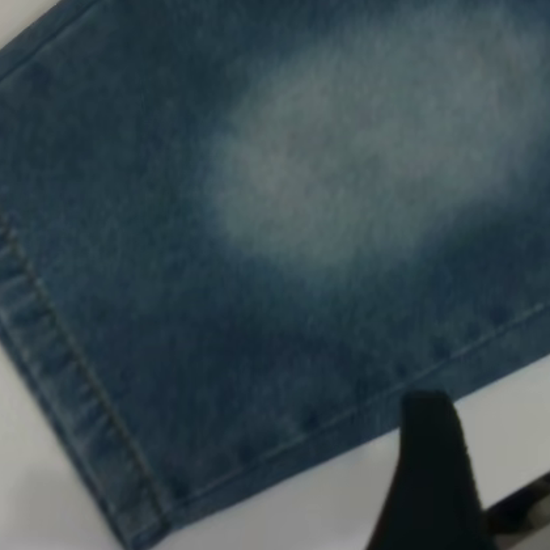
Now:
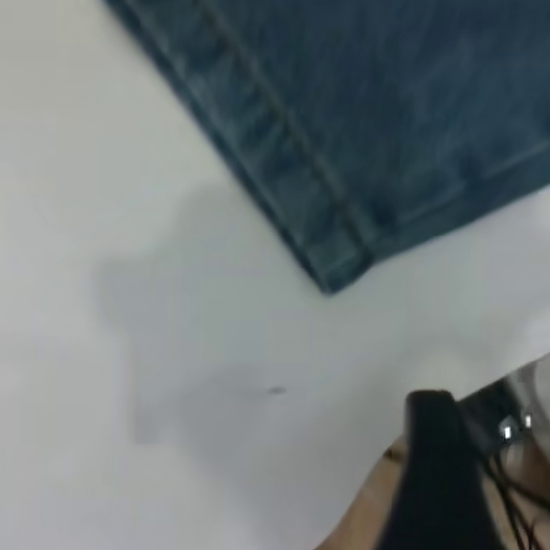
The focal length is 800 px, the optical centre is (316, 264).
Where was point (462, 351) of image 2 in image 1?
out of view
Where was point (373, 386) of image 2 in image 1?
out of view
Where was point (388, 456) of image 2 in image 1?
out of view
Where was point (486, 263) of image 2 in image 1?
[258, 535]
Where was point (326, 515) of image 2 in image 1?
out of view
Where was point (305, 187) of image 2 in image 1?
[122, 466]
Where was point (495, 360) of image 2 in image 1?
out of view
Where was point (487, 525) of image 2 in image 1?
on the gripper
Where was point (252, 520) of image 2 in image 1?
out of view
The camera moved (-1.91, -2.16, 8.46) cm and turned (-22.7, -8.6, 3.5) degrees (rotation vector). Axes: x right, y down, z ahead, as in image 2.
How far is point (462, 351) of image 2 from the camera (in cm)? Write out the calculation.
Same point in image 1: out of view, so can't triangulate
Estimated depth ≈ 22.1 cm
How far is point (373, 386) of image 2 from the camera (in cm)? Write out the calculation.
Same point in image 1: out of view, so can't triangulate
Estimated depth ≈ 22.2 cm
